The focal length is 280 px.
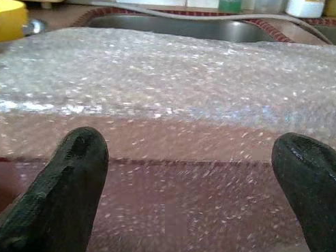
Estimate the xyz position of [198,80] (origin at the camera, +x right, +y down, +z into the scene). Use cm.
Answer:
(3.3, -4.9, 29.8)

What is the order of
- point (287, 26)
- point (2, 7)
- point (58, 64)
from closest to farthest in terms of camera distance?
point (58, 64)
point (2, 7)
point (287, 26)

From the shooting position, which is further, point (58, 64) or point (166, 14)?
point (166, 14)

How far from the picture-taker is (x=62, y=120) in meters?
0.273

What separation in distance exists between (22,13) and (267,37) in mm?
481

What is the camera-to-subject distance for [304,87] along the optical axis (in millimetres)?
297

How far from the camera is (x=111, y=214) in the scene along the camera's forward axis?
0.358 meters

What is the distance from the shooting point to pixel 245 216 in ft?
1.159

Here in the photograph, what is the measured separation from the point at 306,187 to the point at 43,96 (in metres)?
0.257

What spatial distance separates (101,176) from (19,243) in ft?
0.129

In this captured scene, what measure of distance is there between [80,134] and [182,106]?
188mm

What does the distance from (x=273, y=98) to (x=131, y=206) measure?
215mm

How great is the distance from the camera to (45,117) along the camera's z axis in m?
0.272

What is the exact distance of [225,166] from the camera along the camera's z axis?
30.5cm

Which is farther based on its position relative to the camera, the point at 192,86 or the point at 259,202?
the point at 259,202

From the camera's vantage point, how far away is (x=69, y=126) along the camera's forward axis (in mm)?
277

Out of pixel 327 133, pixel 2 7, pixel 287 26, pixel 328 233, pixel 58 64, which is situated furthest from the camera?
pixel 287 26

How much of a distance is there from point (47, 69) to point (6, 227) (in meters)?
0.279

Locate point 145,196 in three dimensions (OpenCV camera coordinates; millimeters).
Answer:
(-27, 87, 338)

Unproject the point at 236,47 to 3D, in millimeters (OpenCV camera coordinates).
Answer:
(93, -107, 376)

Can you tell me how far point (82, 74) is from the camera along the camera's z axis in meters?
0.299

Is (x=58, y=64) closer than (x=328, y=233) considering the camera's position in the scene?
No

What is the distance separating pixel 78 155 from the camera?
82mm
